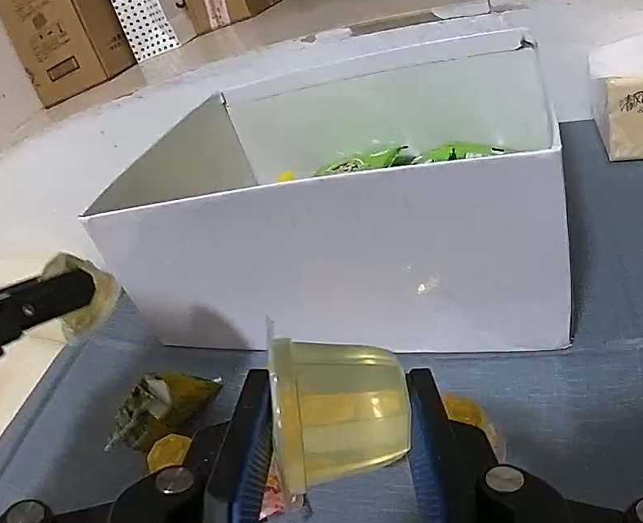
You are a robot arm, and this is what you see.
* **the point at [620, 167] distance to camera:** 34.9 cm.
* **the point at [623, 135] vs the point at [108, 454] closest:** The point at [108, 454].
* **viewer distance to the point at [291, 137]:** 44.5 cm.
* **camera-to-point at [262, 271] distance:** 27.1 cm.
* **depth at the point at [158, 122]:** 61.1 cm.
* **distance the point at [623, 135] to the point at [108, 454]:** 44.2 cm.
